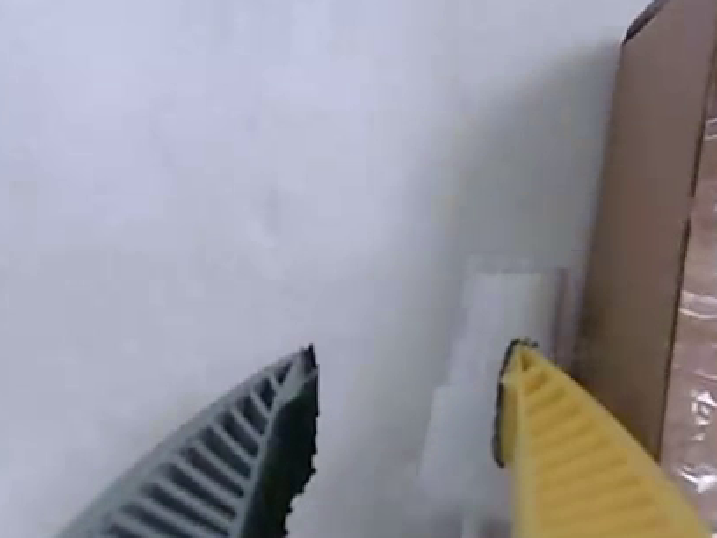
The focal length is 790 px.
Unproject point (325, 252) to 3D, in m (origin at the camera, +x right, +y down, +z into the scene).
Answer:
(-0.007, -0.003, 0.160)

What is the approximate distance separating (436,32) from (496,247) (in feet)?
0.152

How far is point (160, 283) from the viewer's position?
0.520 ft

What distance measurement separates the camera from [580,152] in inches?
6.43

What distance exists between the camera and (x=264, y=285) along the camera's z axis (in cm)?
15.9

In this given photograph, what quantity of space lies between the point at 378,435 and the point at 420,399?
11mm

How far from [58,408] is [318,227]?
0.202 ft

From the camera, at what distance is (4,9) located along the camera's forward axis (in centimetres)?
16.4

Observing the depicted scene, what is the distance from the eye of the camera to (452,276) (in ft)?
0.531

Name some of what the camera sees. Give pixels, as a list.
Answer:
- cardboard box [673,180]

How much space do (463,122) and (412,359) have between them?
0.164ft

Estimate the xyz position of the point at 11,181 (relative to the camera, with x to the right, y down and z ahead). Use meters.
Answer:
(-0.069, -0.017, 0.160)

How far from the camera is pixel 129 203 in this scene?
16.0 centimetres

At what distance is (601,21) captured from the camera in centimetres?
16.5

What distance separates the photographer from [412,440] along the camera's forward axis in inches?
6.27
